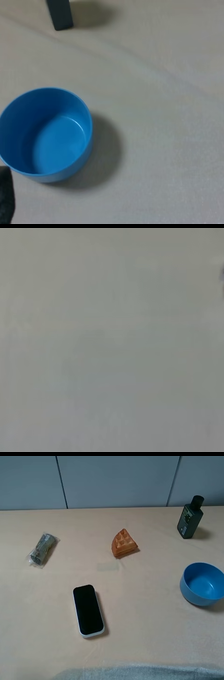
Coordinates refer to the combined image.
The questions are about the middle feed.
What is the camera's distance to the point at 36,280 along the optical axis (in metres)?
0.45

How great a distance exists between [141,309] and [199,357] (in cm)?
6.8

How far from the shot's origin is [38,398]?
39.7 centimetres

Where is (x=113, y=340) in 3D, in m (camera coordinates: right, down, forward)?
(0.001, 0.000, 0.419)

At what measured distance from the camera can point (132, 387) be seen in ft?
1.31

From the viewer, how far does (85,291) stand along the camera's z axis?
0.44 meters

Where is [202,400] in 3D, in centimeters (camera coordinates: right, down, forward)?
(7.3, 4.9, 39.0)

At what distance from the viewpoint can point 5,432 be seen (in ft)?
1.26

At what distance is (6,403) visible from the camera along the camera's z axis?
15.56 inches

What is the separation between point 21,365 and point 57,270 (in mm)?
99

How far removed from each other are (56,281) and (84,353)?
3.07 inches

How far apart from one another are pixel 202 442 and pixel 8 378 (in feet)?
0.54

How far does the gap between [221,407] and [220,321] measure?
3.13 inches

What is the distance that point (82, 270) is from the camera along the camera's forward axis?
45.3cm

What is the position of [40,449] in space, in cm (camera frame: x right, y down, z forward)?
(-5.5, 8.4, 37.5)

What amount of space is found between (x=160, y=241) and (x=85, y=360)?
141mm

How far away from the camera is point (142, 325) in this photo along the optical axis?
42.5cm

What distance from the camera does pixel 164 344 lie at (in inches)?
16.38
